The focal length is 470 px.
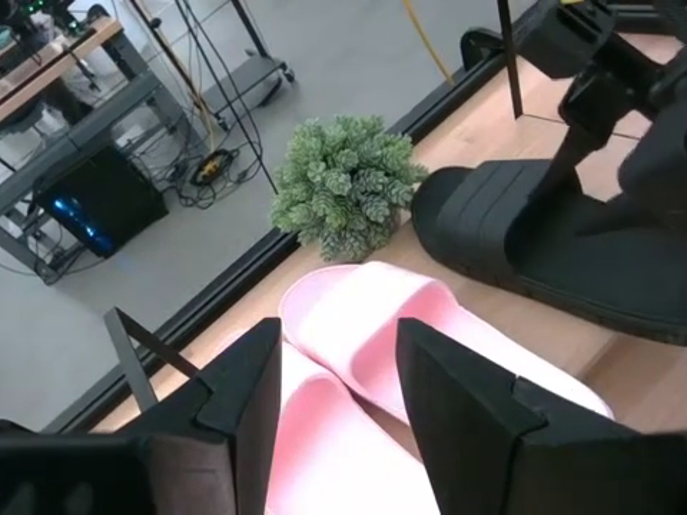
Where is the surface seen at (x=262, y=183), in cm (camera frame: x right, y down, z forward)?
(-41.4, -37.4, 233.0)

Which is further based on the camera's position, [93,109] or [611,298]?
[93,109]

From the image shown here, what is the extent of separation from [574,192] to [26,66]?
2.668m

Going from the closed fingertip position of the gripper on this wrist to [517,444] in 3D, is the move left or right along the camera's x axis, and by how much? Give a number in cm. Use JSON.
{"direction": "right", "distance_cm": 2.2}

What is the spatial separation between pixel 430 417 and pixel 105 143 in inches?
99.56

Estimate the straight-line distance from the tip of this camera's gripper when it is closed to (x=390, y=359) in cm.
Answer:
22.4

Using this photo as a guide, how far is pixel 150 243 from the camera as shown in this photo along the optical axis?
2379mm

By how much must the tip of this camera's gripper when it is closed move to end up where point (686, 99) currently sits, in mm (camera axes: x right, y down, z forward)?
(131, -81, 80)

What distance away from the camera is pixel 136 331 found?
12.63 inches

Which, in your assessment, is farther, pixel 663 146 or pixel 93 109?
pixel 93 109

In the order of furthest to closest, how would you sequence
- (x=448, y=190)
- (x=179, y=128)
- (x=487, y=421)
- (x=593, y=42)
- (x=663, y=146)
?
(x=179, y=128) > (x=448, y=190) > (x=593, y=42) > (x=663, y=146) > (x=487, y=421)

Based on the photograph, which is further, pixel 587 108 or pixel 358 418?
pixel 358 418

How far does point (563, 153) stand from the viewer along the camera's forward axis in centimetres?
26.9

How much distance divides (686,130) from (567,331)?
176 mm

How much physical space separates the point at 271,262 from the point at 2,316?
2.754 meters

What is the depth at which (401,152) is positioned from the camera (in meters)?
0.416

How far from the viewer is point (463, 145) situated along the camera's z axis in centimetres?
54.9

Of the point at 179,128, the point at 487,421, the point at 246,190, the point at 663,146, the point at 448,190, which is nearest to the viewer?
the point at 487,421

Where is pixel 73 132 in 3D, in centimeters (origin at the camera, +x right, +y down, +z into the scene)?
(-138.6, -64.5, 225.6)

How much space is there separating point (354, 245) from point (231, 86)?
2852mm

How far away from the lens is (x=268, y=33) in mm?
3651

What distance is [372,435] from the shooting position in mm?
300

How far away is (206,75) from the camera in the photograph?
3.022 meters

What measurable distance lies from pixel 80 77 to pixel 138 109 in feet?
1.221

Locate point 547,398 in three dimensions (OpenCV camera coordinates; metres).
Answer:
(0.030, 0.021, 0.071)

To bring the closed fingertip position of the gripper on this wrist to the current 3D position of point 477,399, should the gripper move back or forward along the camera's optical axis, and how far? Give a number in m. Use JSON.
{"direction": "back", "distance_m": 0.039}

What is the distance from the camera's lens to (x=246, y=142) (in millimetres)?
2687
